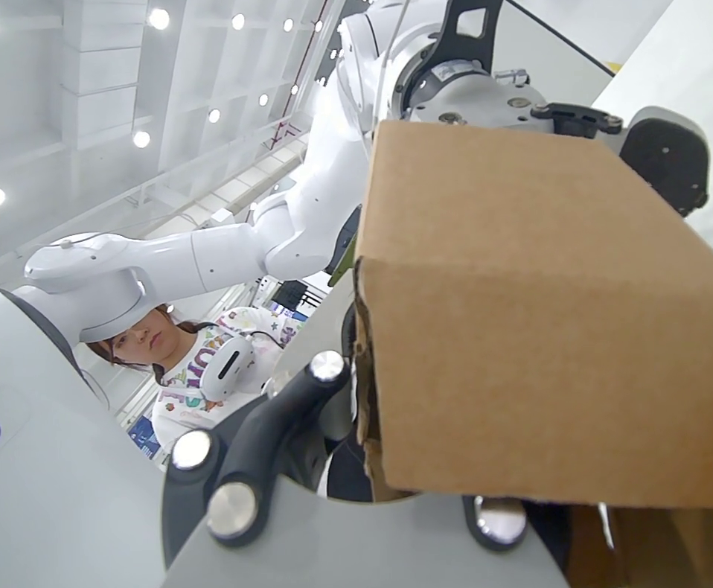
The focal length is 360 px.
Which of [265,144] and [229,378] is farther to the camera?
[265,144]

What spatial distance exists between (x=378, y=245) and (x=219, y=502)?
52mm

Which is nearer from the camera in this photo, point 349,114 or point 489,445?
point 489,445

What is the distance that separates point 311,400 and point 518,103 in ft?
0.60

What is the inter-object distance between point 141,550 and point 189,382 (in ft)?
1.81

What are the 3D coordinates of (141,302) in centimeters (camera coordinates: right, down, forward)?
(-29.4, 1.0, 50.1)

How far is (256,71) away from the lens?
5434mm

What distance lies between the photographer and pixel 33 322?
0.38 meters

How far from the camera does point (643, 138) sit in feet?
0.43

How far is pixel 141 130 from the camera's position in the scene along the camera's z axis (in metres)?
4.58

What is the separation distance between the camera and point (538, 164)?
0.10 metres

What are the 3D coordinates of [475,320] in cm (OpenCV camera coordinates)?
(2.2, 0.5, 6.4)

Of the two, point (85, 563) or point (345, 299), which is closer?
point (345, 299)

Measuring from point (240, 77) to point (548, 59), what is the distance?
219.69 inches

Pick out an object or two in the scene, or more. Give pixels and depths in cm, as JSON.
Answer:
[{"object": "brown cardboard carton", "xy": [548, 306], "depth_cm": 6.3}]

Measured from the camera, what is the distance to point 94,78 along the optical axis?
3804 mm

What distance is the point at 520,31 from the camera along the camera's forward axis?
3.244 ft

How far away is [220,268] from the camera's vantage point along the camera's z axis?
48.2 centimetres
